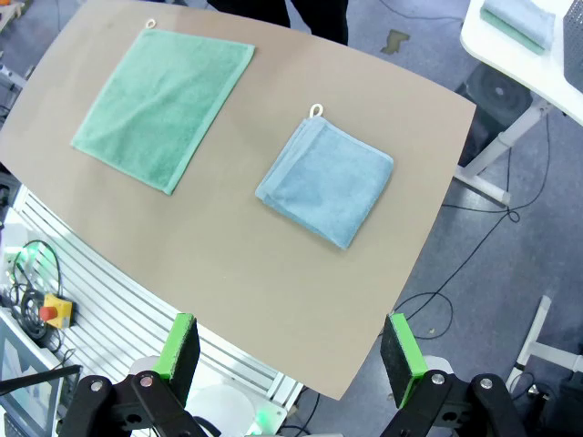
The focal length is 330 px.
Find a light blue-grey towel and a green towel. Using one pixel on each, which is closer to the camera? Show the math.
Light blue-grey towel: at (326, 177), depth ≈ 53.8 cm
Green towel: at (147, 123), depth ≈ 62.2 cm
Comparison: 53.8 < 62.2
Closer: light blue-grey towel
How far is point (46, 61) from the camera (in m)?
0.732
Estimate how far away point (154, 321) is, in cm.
70.0
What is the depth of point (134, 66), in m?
0.658
